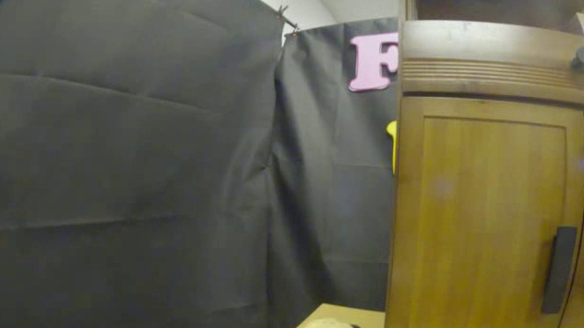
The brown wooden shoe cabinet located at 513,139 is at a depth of 0.37 metres.
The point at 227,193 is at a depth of 1.48 metres.
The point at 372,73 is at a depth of 1.57 metres.
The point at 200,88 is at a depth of 1.42 metres.
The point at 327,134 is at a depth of 1.57 metres.
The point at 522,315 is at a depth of 0.32 metres.
